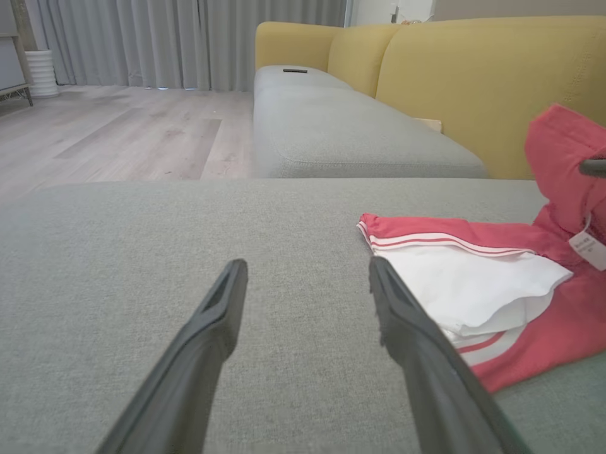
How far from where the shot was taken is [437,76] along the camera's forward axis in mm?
1076

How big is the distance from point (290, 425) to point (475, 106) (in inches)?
38.74

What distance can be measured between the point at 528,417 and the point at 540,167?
0.658 feet

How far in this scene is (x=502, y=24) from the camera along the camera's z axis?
83.9cm

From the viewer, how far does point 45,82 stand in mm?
2609

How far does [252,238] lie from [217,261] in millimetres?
48

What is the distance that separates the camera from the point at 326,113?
943mm

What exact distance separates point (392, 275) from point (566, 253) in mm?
285

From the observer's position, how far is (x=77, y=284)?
249 millimetres

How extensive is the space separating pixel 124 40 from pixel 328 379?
4.075 m

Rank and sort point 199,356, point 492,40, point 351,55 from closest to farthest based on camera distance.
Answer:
1. point 199,356
2. point 492,40
3. point 351,55

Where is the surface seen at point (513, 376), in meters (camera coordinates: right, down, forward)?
(0.143, 0.102, 0.198)

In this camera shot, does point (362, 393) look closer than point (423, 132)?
Yes

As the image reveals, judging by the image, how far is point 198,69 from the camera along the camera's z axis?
342.2 centimetres

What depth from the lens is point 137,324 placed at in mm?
219

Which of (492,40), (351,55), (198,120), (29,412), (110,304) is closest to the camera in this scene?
(29,412)

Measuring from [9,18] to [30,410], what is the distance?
12.188 ft

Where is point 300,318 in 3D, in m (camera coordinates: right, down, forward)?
(-0.002, 0.069, 0.232)

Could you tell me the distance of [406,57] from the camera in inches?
52.16

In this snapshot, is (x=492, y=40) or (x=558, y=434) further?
(x=492, y=40)

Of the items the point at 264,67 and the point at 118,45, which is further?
the point at 118,45

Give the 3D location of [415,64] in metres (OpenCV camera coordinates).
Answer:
(0.449, -0.655, 1.245)

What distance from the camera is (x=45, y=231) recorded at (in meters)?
0.317
